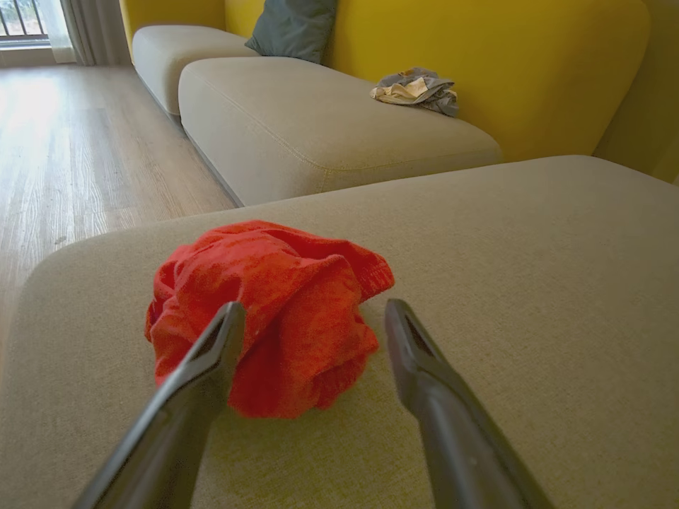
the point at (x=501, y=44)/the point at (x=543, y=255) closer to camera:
point at (x=543, y=255)
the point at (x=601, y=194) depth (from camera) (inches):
22.5
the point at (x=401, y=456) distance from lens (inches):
8.3
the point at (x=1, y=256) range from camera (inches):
31.8
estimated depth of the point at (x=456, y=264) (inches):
14.5
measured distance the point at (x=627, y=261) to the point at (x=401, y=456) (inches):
14.7
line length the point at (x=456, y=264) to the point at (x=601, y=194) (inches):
14.4
